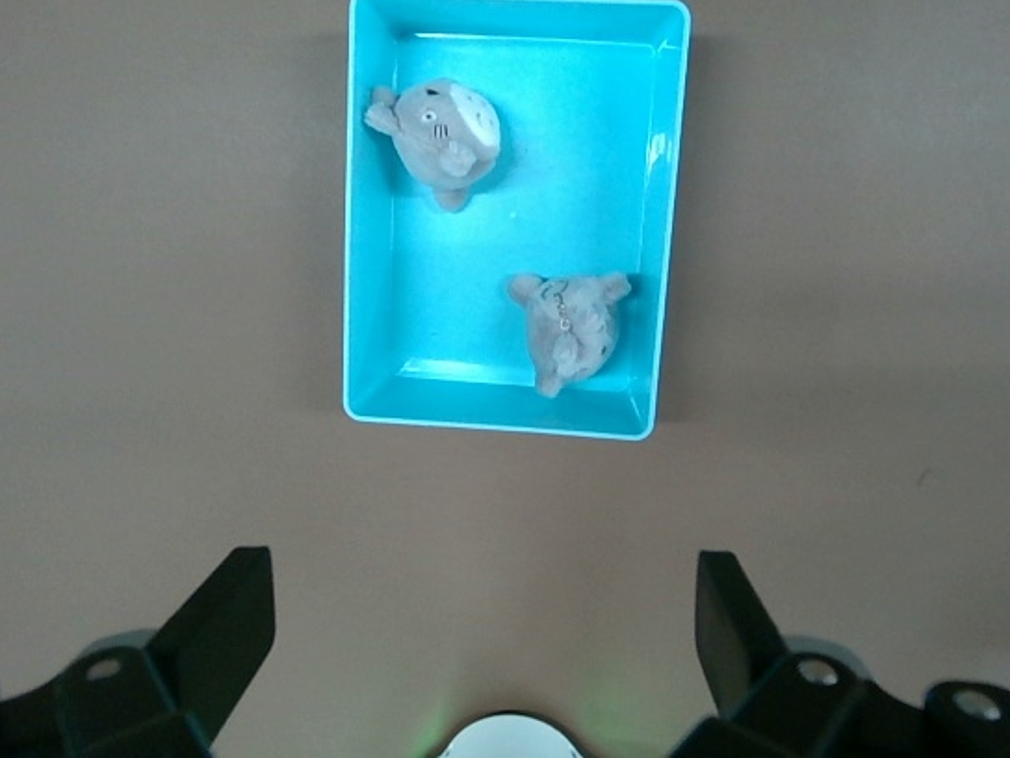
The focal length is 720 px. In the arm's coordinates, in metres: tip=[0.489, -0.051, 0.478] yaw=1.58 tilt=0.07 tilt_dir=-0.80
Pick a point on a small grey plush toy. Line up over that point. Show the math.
Small grey plush toy: at (442, 127)
Spot straight below the gripper: (542, 328)
Offset right in the picture ~ -0.073 m
Offset up in the picture ~ 0.156 m
Picture right, in the arm's axes = (cos(yaw), sin(yaw)) = (cos(1.58), sin(1.58)) = (-0.009, 1.000)
Picture up, in the arm's axes = (-sin(yaw), cos(yaw)) = (-1.000, -0.009)
Move = offset right * picture right + offset up * picture up = -0.073 * (-0.009, 1.000) + 0.156 * (-1.000, -0.009) = (-0.155, -0.074) m
New position = tip + move = (0.489, -0.051) + (-0.155, -0.074) = (0.334, -0.125) m
Distance to move = sqrt((-0.155)**2 + (-0.074)**2) = 0.172 m
Lined up before the move (within 0.02 m)? 0.172 >= 0.02, so no
